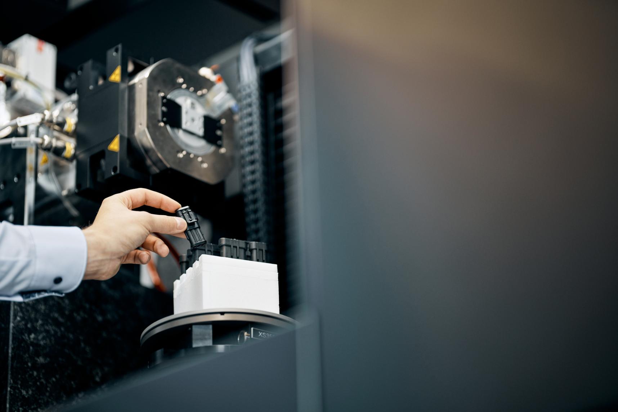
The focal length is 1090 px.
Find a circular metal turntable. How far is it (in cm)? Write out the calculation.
Location: (209, 332)
Endpoints: (140, 343), (293, 320)
Span in the image = √((293 - 140)² + (343 - 320)²) = 155 px
Physical span ≈ 20.6 cm
Depth = focal length · physical span / span in the image = 1090 · 20.6 / 155 = 144.9 cm
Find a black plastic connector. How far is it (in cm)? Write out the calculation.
Location: (191, 226)
Endpoints: (183, 206), (199, 245)
Span in the image = √((199 - 183)² + (245 - 206)²) = 42 px
Physical span ≈ 6.1 cm
Depth = focal length · physical span / span in the image = 1090 · 6.1 / 42 = 158.3 cm
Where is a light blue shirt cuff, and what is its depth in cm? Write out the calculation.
Location: (57, 258)
Endpoints: (57, 291), (58, 226)
Span in the image = √((58 - 57)² + (291 - 226)²) = 65 px
Physical span ≈ 8.9 cm
Depth = focal length · physical span / span in the image = 1090 · 8.9 / 65 = 149.2 cm
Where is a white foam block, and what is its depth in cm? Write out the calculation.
Location: (227, 285)
Endpoints: (174, 288), (277, 284)
Span in the image = √((277 - 174)² + (288 - 284)²) = 103 px
Physical span ≈ 14.4 cm
Depth = focal length · physical span / span in the image = 1090 · 14.4 / 103 = 152.4 cm
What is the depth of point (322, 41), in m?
1.401
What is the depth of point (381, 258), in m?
1.325
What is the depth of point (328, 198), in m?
1.336
